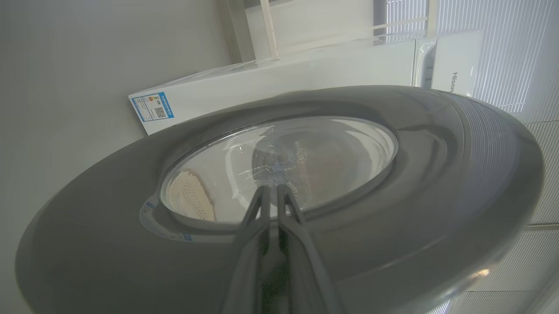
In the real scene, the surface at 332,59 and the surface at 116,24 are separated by 23.4 in, point to point.
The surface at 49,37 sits 15.8 in from the camera.
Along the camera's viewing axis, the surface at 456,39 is 14.8 in out.
